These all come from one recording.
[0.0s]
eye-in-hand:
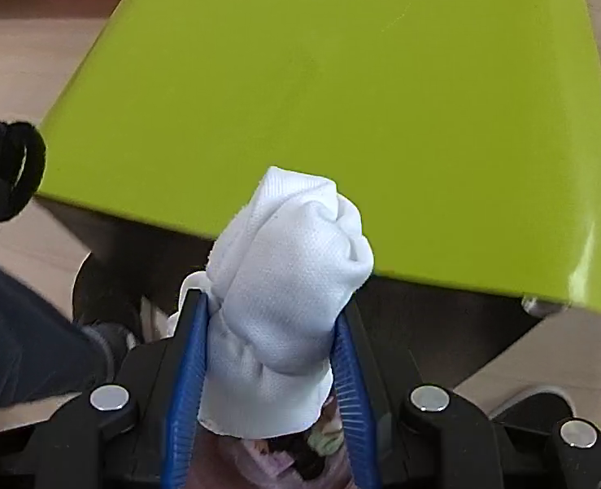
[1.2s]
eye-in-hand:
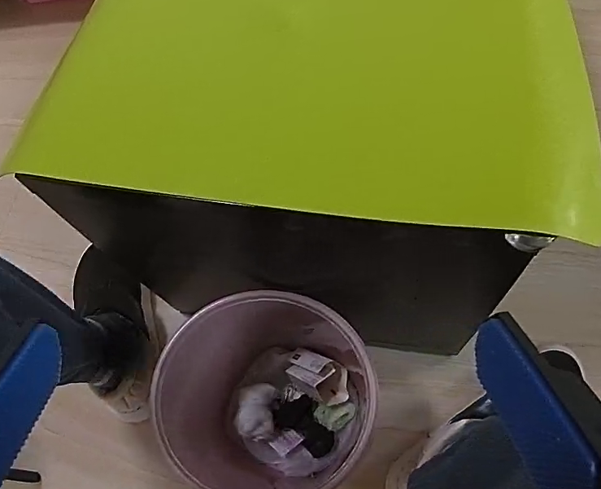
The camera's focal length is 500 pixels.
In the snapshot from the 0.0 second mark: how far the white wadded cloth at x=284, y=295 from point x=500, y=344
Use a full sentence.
Between the white wadded cloth at x=284, y=295 and point x=500, y=344, the distance is 12.5 inches.
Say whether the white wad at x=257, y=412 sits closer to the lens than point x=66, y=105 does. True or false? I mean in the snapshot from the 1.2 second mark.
false
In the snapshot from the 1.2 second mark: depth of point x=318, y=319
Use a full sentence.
The distance from the camera to point x=318, y=319 comes out to 18.9 inches.
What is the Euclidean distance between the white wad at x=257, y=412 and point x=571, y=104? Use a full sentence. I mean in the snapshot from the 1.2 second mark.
As the crow flies, the white wad at x=257, y=412 to point x=571, y=104 is 18.6 inches.
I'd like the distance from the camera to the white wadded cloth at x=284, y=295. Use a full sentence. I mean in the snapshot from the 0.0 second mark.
The range from the camera to the white wadded cloth at x=284, y=295 is 4.5 inches.
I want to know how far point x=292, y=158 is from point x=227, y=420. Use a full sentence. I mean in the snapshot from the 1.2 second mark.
Measured point to point, point x=292, y=158 and point x=227, y=420 are 15.8 inches apart.
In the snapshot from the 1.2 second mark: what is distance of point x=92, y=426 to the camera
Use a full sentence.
The distance between the lens and point x=92, y=426 is 25.6 inches.
